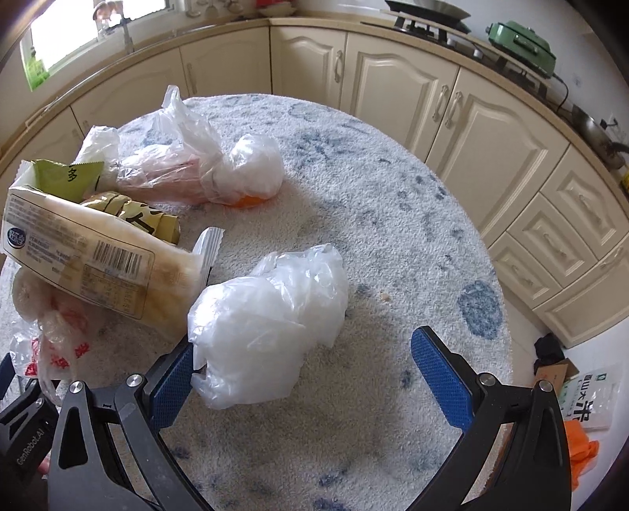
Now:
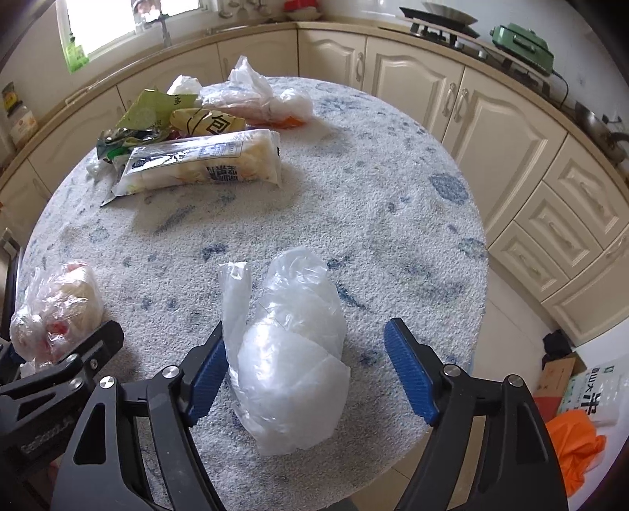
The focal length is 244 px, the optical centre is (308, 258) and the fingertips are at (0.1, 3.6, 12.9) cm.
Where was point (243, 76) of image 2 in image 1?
[169, 125]
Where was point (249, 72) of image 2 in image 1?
[177, 117]
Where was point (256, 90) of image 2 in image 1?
[191, 148]
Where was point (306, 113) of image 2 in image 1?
[271, 183]
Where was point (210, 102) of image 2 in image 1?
[126, 178]
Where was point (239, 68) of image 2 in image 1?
[165, 110]
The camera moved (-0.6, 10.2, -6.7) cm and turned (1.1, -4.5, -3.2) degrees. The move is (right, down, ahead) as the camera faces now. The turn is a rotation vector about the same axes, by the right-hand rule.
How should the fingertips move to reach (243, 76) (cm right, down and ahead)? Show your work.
Same point in image 1: (169, 125)
Lens distortion: too large to triangulate
Depth by eye ≈ 19.2 cm
Right of the camera ≈ -6.7 cm
Down from the camera ≈ -18.7 cm
From the fingertips = (right, down, depth) − fingertips = (-6.7, -18.7, 19.2) − (0.1, 3.6, 12.9) = (-6.8, -22.3, 6.3) cm
Between the fingers? no
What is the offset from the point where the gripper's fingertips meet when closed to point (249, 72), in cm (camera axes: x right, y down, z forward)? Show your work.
Same point in image 1: (177, 117)
Lens distortion: too large to triangulate
Depth by eye ≈ 19.1 cm
Right of the camera ≈ -6.2 cm
Down from the camera ≈ -19.2 cm
From the fingertips = (right, down, depth) − fingertips = (-6.2, -19.2, 19.1) − (0.1, 3.6, 12.9) = (-6.3, -22.8, 6.2) cm
Between the fingers? no
